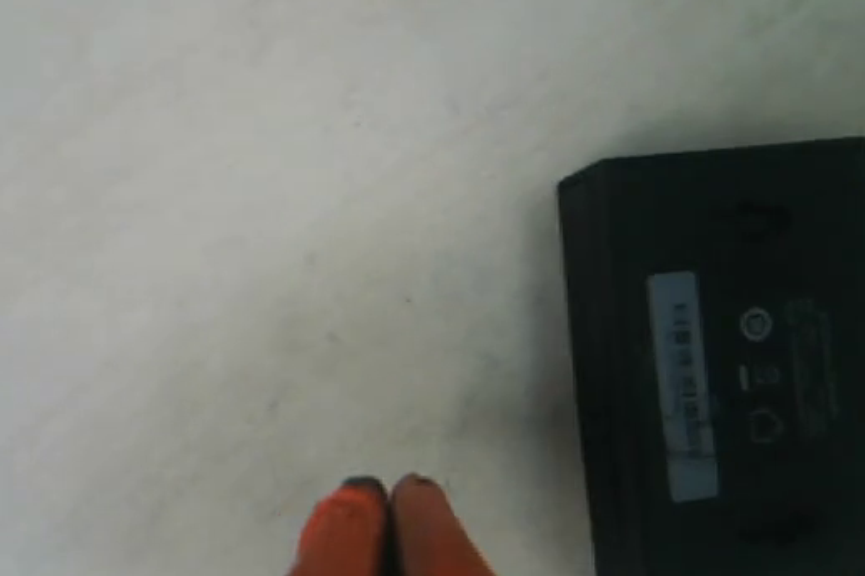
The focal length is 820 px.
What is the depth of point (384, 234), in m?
0.157
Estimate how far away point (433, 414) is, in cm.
15.6
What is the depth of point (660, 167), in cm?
14.3
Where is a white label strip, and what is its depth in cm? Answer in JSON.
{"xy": [683, 384], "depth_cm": 14.1}
